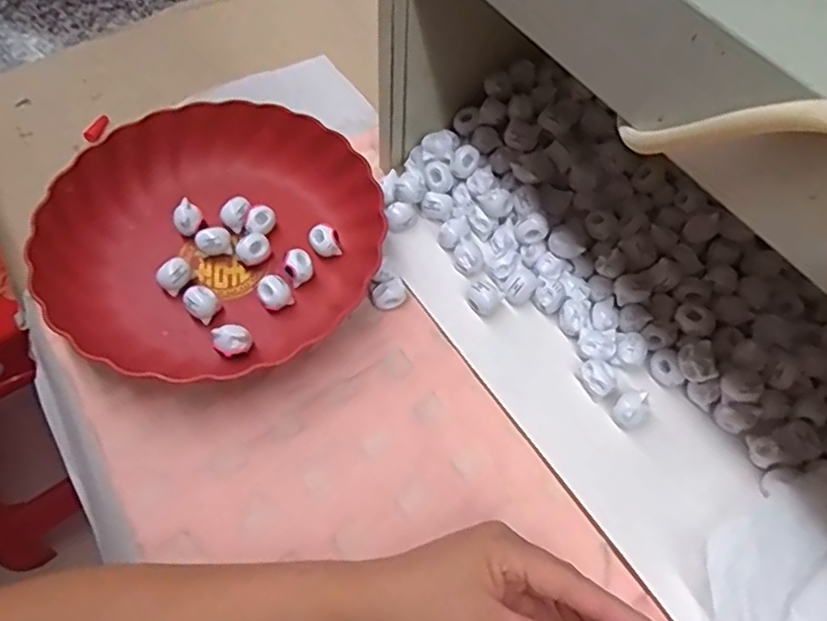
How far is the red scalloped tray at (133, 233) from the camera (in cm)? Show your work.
Opposite edges: (26, 242), (384, 242)
Real span ≈ 27.3 cm
Span in pixels = 384 - 26 = 358 px
Focal length ≈ 620 px
Distance = focal length * real span / span in pixels = 620 * 27.3 / 358 = 47.3 cm
